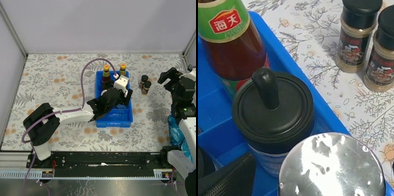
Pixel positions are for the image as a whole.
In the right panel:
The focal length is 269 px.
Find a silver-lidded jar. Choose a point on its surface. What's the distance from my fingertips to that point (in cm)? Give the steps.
Where the fingertips would meet: at (325, 159), depth ≈ 14.9 cm
Silver-lidded jar: at (332, 185), depth ≈ 13.5 cm
Ahead = object depth - fingertip depth = 13.5 - 14.9 = -1.4 cm
Right of the fingertips ≈ 0.4 cm
Down from the fingertips ≈ 1.2 cm
Total distance = √(ahead² + right² + down²) = √((-1.4)² + 0.4² + 1.2²) = 1.9 cm
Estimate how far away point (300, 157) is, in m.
0.141
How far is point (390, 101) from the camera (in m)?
0.339
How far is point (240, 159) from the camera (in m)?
0.131
